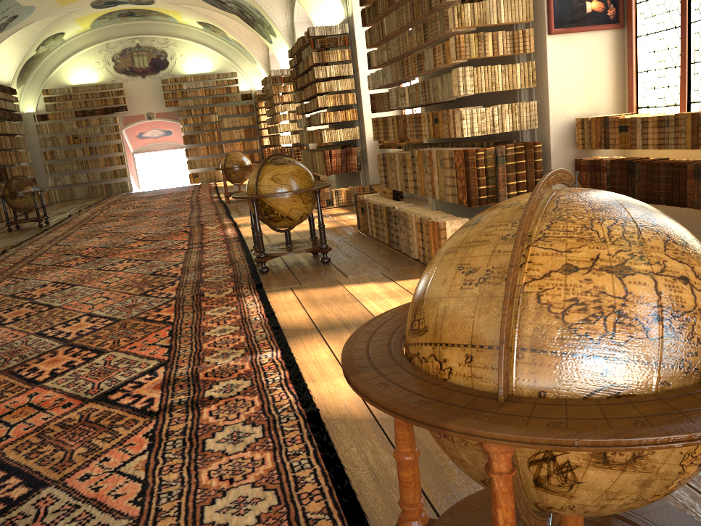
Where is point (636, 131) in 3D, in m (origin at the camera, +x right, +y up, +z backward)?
(2.59, 1.19, -5.86)

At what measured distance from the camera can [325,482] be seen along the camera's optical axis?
2990 millimetres

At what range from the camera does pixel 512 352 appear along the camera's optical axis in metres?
1.46

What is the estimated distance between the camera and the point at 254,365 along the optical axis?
4670mm

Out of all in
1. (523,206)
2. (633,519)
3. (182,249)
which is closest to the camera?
(523,206)

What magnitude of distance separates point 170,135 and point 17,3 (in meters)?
11.1

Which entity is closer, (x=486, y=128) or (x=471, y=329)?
(x=471, y=329)

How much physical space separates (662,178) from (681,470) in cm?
471

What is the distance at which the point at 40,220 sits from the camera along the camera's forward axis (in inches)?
686

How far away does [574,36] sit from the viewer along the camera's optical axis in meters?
6.68

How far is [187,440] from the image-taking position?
11.7 ft

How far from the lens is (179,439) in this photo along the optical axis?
3.58m

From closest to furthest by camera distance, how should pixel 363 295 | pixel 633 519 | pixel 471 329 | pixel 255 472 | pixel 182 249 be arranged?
pixel 471 329, pixel 633 519, pixel 255 472, pixel 363 295, pixel 182 249

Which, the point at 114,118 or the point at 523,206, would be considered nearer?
the point at 523,206

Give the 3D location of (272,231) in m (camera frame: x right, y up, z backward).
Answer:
(-1.43, 0.58, -11.76)

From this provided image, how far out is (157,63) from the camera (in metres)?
29.7

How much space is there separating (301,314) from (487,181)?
2403mm

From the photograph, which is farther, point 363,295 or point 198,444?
point 363,295

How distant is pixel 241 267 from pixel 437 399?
718 cm

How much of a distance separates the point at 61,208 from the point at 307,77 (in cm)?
1357

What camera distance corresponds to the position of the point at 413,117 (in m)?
8.10

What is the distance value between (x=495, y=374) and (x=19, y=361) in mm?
5082

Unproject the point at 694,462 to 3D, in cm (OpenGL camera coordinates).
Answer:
(81, -47, -150)
